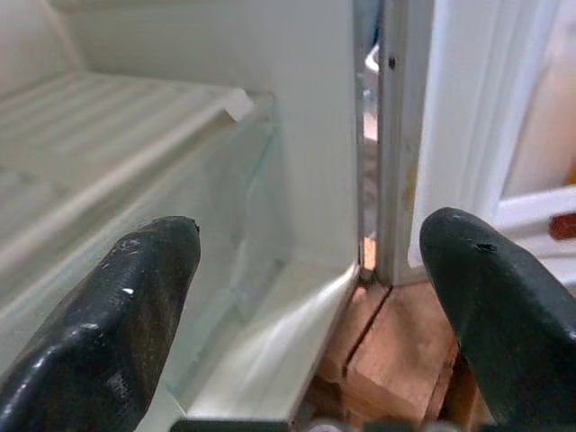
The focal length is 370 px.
Operator: Judging from the image, how far is the ribbed drawer cover at pixel [108, 136] from point [150, 98] in centimetres? No need to be exact.
Robot: 6 cm
Operator: Could you figure out which of the ribbed drawer cover at pixel [108, 136] and point [540, 396] is farther away?
Robot: the ribbed drawer cover at pixel [108, 136]
Operator: Tell me the distance from the viewpoint to point [260, 47]. (in centimetres) No need to be exact.
Robot: 32 cm
